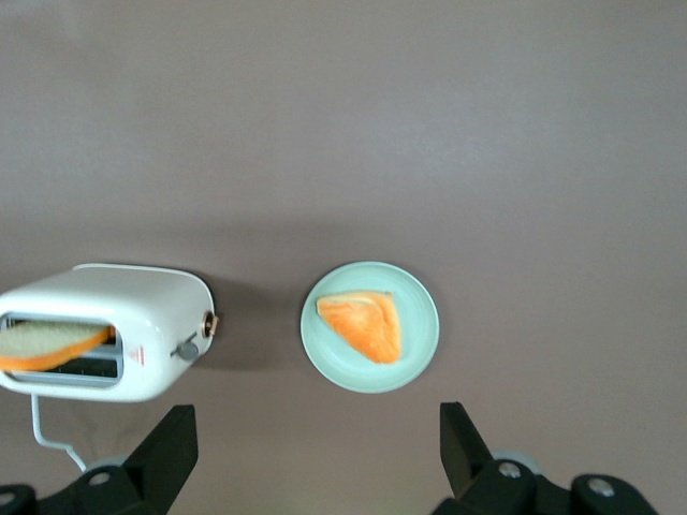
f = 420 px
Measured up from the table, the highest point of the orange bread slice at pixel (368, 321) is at 4.9 centimeters.
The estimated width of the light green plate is 20.1 centimeters.
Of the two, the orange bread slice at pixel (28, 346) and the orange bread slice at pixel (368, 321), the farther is the orange bread slice at pixel (368, 321).
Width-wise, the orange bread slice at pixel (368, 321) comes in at 10.1 centimeters.
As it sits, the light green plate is 1.7 centimeters tall.
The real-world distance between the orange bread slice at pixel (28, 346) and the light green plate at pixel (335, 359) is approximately 37.8 centimeters.
